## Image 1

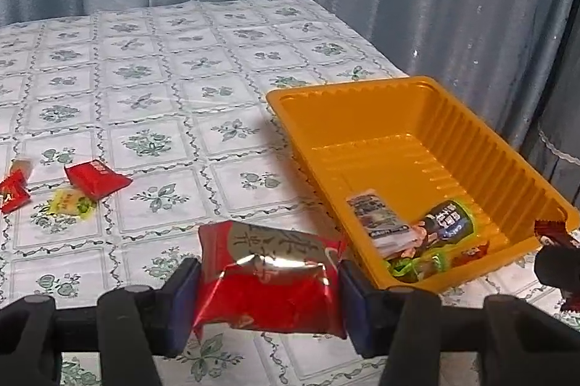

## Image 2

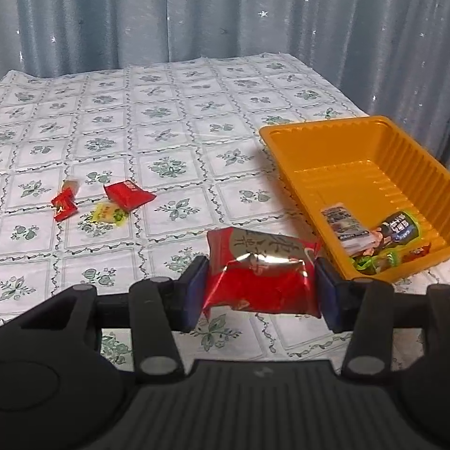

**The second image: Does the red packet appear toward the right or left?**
Left.

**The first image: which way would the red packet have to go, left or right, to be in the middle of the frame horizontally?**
Right.

